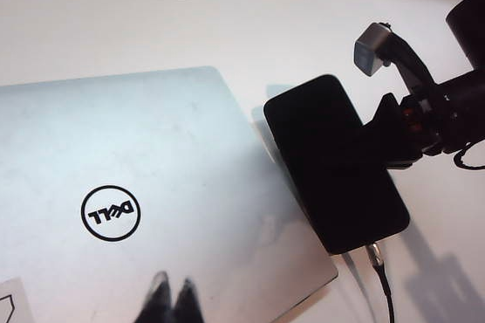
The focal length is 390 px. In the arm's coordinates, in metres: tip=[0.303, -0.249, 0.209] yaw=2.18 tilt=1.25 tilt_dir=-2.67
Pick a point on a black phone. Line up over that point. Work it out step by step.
Black phone: at (332, 161)
Spot straight below the gripper: below the image
Error right in the image ≈ 0.183 m
Error up in the image ≈ 0.188 m
Image right, in the arm's axes = (cos(yaw), sin(yaw)) = (cos(2.18), sin(2.18)) = (-0.572, 0.820)
Image up, in the arm's axes = (-sin(yaw), cos(yaw)) = (-0.820, -0.572)
Move = error right * image right + error up * image up = 0.183 * (-0.572, 0.820) + 0.188 * (-0.820, -0.572) = (-0.259, 0.043) m
New position = tip + move = (0.303, -0.249) + (-0.259, 0.043) = (0.044, -0.206) m
Length of the move = sqrt((-0.259)^2 + 0.043^2) = 0.263 m
Already lined up (within 0.02 m)? 0.263 >= 0.02, so no
